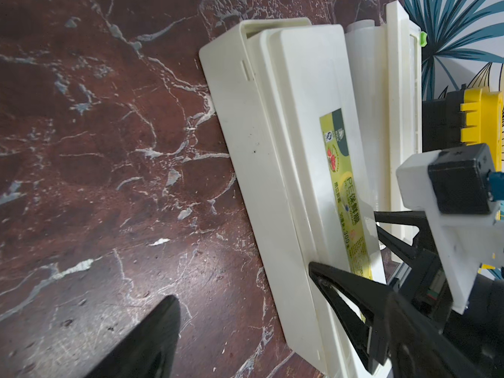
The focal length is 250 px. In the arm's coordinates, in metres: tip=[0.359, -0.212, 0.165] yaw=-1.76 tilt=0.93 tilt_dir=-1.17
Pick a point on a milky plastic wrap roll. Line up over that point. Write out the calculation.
Milky plastic wrap roll: pixel (366, 74)
Going straight down, the gripper lands at: (139, 232)
Gap right in the image ≈ 0.276 m
Gap up in the image ≈ 0.163 m
Image right, in the arm's axes = (cos(yaw), sin(yaw)) = (cos(-1.76), sin(-1.76)) = (-0.188, -0.982)
Image up, in the arm's axes = (-sin(yaw), cos(yaw)) = (0.982, -0.188)
Move = gap right × image right + gap up × image up = 0.276 × (-0.188, -0.982) + 0.163 × (0.982, -0.188) = (0.108, -0.302) m
Target = tip + move = (0.359, -0.212) + (0.108, -0.302) = (0.467, -0.514) m
Distance to move = √(0.108² + (-0.302)²) = 0.321 m
Already lined up (within 0.02 m)? 0.321 ≥ 0.02, so no
